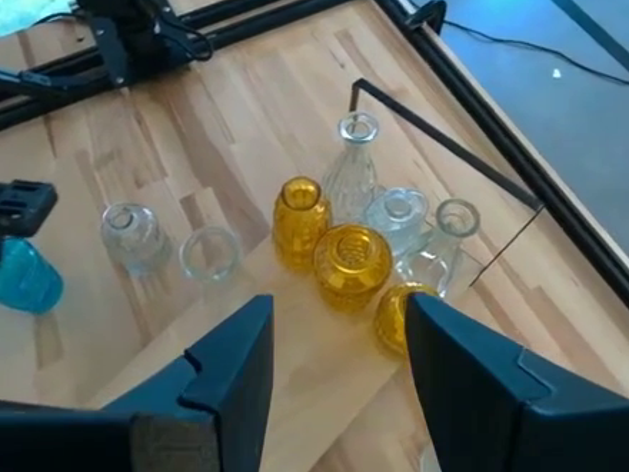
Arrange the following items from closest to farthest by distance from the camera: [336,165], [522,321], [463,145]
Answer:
[336,165], [522,321], [463,145]

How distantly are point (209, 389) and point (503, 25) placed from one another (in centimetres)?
222.7

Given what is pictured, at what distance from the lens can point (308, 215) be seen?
42.1cm

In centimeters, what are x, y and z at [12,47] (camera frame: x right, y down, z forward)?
(-47.2, -29.3, 69.9)

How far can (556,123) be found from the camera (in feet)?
5.622

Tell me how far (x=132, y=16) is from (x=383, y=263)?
1.530 ft

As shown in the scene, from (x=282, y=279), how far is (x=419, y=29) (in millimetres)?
452

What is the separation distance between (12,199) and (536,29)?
2108 mm

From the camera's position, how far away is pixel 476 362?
0.072 m

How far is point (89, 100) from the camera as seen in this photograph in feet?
2.168

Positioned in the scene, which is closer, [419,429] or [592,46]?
[419,429]

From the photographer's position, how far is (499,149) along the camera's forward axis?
62.2cm

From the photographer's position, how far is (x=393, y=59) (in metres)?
0.693

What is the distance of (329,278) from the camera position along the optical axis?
1.358 feet

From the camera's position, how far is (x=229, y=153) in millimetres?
621

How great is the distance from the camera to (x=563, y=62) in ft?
6.061

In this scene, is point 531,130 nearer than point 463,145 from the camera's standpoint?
No

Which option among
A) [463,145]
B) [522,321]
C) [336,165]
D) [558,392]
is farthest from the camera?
[463,145]

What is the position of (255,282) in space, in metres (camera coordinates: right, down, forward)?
(-0.064, 0.050, 0.499)

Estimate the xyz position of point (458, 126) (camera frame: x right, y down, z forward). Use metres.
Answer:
(0.196, -0.150, 0.641)

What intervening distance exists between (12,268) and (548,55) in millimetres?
2016

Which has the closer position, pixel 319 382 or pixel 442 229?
pixel 442 229
